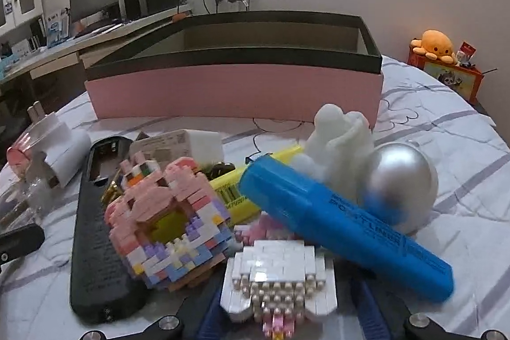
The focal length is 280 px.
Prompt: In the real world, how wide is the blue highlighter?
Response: 0.021 m.

